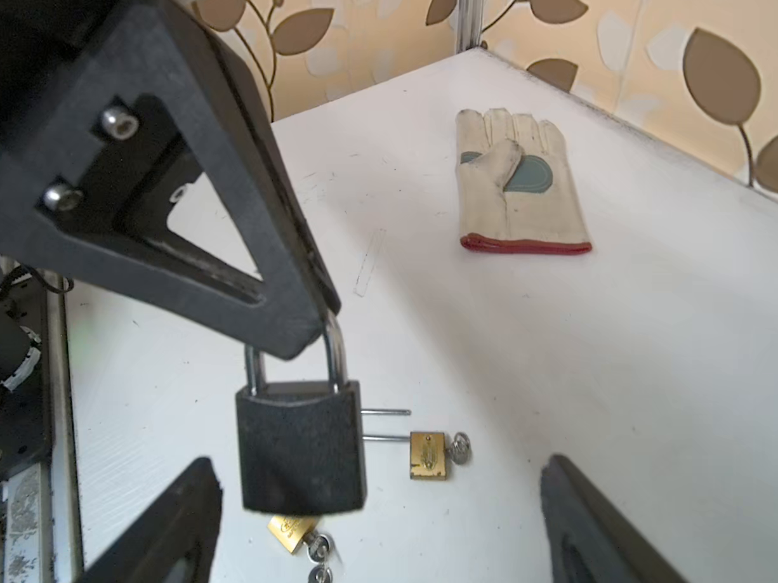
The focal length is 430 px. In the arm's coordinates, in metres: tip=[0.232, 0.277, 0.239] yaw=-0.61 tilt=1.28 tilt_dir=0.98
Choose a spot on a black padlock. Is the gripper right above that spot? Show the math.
Black padlock: at (298, 446)
Where the gripper would land: (381, 503)
Offset right in the picture ≈ -0.019 m
Offset up in the picture ≈ 0.008 m
Picture right, in the arm's axes = (cos(yaw), sin(yaw)) = (cos(-0.61), sin(-0.61)) = (0.820, -0.573)
Picture up, in the arm's axes = (-sin(yaw), cos(yaw)) = (0.573, 0.820)
Move = offset right × picture right + offset up × picture up = -0.019 × (0.820, -0.573) + 0.008 × (0.573, 0.820) = (-0.011, 0.017) m
Target = tip + move = (0.232, 0.277) + (-0.011, 0.017) = (0.221, 0.294) m
Distance to move = √((-0.011)² + 0.017²) = 0.02025 m
Lined up (within 0.02 m)? 0.02025 ≥ 0.02, so no
